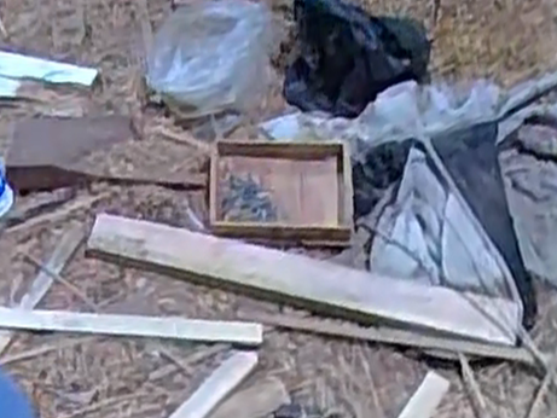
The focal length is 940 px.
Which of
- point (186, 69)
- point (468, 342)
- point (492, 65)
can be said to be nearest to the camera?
point (468, 342)

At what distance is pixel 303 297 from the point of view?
1023mm

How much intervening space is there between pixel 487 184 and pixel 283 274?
250mm

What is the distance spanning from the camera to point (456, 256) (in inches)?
40.52

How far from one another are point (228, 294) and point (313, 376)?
125mm

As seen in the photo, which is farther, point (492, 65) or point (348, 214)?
point (492, 65)

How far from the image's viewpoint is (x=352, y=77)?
1.14 m

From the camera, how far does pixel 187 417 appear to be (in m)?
0.93

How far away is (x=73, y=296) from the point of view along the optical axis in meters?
0.98

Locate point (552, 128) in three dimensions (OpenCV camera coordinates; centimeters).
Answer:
(31.7, -9.3, 112.3)

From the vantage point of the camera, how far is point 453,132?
1.07 m

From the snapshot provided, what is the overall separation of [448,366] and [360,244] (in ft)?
0.54

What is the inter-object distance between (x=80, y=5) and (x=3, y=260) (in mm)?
480

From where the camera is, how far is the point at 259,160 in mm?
1089

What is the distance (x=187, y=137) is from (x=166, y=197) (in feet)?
0.37

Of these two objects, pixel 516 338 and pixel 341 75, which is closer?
pixel 516 338

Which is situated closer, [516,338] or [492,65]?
[516,338]

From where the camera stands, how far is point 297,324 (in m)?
1.01

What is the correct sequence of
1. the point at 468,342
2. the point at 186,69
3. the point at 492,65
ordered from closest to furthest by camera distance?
1. the point at 468,342
2. the point at 186,69
3. the point at 492,65

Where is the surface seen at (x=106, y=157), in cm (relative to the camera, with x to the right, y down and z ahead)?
(-19.5, -5.9, 105.8)

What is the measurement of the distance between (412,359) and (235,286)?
0.656 ft

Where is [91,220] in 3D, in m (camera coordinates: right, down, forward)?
(-0.211, 0.013, 1.043)

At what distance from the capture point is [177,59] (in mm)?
1145
